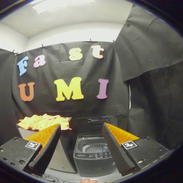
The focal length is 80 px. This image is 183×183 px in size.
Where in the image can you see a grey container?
(62,158)

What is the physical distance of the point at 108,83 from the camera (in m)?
1.072

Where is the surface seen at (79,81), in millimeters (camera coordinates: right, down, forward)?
(-144, -149, 1017)

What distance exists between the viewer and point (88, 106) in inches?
41.30

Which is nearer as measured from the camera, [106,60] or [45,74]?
[45,74]

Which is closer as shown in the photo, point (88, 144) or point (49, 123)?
point (49, 123)

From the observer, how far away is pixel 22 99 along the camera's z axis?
2.904 feet

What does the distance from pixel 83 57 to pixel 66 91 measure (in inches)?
22.49

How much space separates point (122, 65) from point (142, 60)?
46.1cm

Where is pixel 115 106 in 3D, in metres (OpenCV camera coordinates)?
(0.328, 0.228, 1.062)

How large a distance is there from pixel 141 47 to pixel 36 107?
56.50 inches

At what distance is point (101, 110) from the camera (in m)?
1.078

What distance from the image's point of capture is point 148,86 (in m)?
0.672

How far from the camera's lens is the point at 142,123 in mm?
751

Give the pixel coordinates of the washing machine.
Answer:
[94, 157]

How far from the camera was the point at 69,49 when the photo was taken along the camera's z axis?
988 millimetres

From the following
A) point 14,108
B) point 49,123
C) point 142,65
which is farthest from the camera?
point 14,108

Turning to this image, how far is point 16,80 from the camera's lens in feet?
2.804

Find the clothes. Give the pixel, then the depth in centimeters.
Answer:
(43, 122), 47.8 centimeters

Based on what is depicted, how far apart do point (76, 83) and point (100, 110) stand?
52.1cm
